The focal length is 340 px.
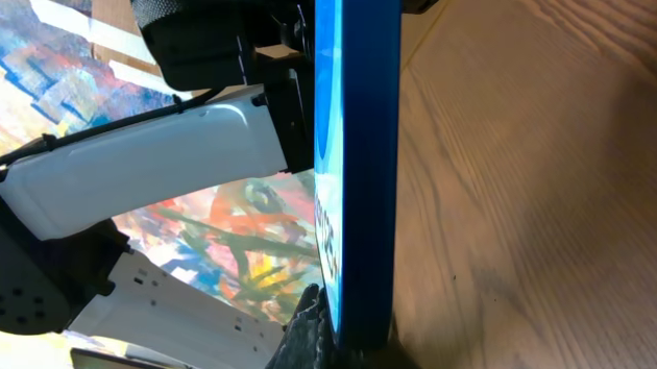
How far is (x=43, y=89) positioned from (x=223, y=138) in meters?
0.853

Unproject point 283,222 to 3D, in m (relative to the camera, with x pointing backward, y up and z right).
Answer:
(-1.103, -0.124, -0.147)

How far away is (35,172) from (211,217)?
92.0 centimetres

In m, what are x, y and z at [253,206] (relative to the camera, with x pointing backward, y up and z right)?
(-1.058, -0.070, -0.232)

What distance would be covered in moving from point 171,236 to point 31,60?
62.4cm

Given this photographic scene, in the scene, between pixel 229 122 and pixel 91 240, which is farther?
pixel 91 240

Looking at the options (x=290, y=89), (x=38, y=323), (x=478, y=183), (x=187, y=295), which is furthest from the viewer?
(x=478, y=183)

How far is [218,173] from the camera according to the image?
0.223 meters

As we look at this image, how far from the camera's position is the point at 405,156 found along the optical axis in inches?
23.32

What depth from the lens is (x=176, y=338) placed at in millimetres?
293

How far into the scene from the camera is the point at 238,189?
1009 millimetres

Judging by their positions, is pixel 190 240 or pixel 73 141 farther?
pixel 190 240

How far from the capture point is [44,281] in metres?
0.226

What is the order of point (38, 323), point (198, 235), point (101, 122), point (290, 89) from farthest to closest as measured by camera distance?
1. point (198, 235)
2. point (101, 122)
3. point (38, 323)
4. point (290, 89)

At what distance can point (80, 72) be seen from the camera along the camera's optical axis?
29.94 inches

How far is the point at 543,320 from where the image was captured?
0.283m

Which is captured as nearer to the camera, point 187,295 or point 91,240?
point 91,240

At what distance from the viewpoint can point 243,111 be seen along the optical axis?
0.677ft

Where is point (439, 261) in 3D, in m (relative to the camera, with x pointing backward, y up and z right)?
(-0.427, -0.097, 0.140)

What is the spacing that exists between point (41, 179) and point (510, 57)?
0.488m

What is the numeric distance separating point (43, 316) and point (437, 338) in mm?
370

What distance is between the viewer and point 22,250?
215mm

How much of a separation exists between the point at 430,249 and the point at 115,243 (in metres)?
0.358
